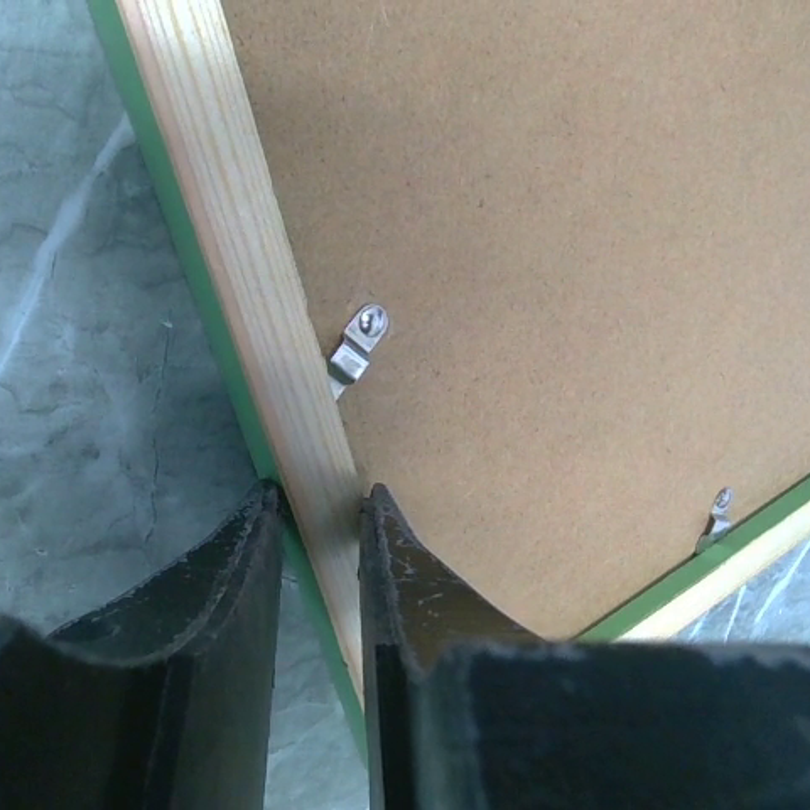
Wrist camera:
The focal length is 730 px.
The axial distance from the jaws to the small metal clip seen at 368,328 is 1 in.
